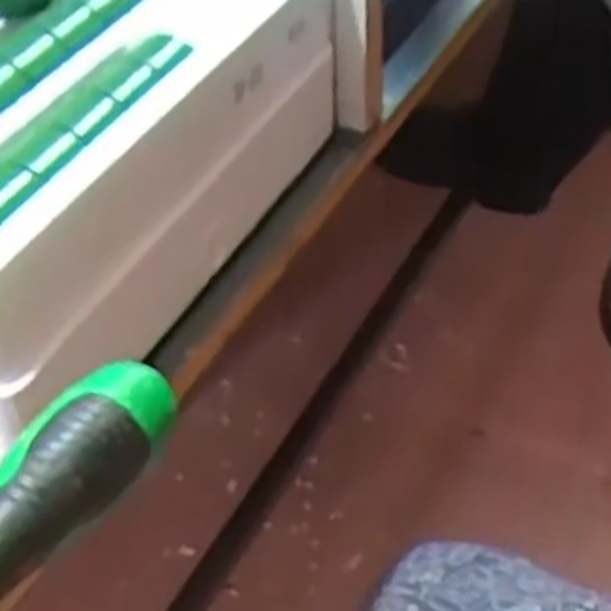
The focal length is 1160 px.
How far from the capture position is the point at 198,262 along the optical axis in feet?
1.642

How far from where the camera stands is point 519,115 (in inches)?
50.75

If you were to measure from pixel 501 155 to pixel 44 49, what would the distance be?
1.006 m

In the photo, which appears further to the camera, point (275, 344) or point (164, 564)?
point (275, 344)

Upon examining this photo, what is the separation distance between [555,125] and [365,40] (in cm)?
77.8

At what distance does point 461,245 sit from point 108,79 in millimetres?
941

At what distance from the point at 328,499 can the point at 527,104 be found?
1.645ft

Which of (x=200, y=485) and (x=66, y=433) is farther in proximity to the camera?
(x=200, y=485)

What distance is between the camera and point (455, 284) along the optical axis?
1395 millimetres

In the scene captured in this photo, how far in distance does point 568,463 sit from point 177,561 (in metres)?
0.460

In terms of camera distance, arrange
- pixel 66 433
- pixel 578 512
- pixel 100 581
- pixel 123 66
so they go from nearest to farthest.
pixel 66 433, pixel 123 66, pixel 100 581, pixel 578 512

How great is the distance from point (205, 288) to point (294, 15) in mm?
130

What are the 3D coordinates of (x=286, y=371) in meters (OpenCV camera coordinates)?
(-0.023, 0.083, 1.485)

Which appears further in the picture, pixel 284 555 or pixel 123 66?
pixel 284 555

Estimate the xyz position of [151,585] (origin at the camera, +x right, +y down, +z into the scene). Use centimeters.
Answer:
(-15.9, 29.1, 124.3)

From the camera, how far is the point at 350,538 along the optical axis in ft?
4.142

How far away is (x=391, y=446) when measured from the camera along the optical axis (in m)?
1.397

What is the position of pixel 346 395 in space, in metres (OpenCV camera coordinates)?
(0.051, 0.109, 1.412)

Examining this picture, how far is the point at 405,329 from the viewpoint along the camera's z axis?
1432mm

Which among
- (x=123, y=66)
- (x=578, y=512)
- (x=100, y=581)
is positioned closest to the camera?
(x=123, y=66)

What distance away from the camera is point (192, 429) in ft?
4.439

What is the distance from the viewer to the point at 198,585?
4.144 ft

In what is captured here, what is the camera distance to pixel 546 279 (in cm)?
136.3
